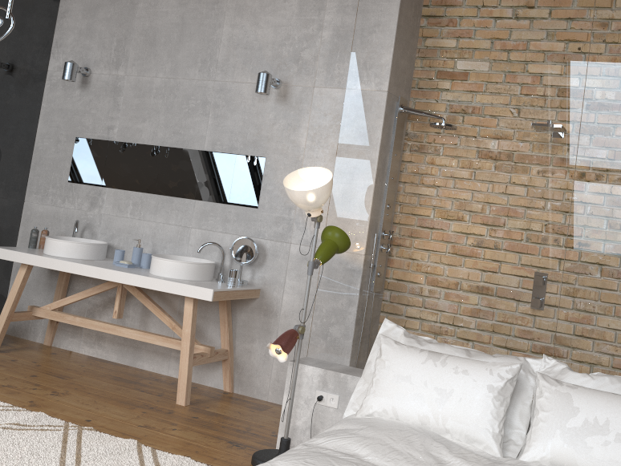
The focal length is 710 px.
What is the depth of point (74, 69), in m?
5.763
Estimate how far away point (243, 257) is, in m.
4.967
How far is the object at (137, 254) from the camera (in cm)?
530.3
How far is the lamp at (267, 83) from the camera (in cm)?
512.8
